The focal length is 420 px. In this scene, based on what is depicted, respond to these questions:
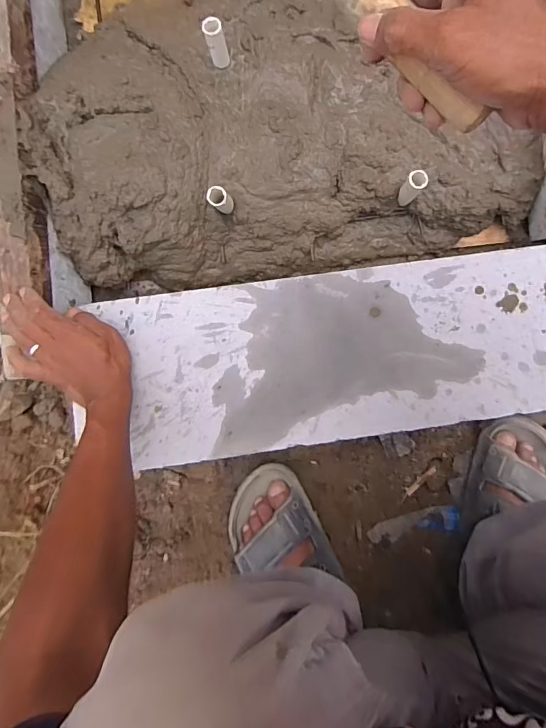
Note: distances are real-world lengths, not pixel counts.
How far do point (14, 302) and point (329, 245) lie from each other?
385mm

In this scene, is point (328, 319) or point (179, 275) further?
point (179, 275)

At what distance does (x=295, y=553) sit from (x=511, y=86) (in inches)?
20.91

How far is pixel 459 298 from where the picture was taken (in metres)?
0.48

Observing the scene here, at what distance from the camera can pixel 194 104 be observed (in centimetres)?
50.3

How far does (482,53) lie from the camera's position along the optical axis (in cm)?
16.7

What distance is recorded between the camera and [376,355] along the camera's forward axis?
1.638 ft

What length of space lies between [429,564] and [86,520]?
449 mm

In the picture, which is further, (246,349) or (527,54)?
(246,349)

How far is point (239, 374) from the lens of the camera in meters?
0.52

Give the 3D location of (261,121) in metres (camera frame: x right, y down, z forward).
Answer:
(-0.015, -0.320, 0.508)

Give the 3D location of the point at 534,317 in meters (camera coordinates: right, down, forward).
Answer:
(0.318, -0.059, 0.480)

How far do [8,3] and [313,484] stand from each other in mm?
708

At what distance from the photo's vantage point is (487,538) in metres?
0.47

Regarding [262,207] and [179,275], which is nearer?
[262,207]

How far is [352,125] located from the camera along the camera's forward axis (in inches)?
19.69

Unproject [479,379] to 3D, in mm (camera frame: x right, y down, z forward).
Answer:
(250, 14, 495)

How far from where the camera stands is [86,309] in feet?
1.71

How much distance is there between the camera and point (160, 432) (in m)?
0.54

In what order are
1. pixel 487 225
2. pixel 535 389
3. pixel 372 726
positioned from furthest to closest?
pixel 487 225
pixel 535 389
pixel 372 726

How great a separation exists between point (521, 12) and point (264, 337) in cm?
39.1

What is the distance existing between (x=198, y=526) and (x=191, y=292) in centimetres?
30.9

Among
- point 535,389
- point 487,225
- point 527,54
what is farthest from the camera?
point 487,225
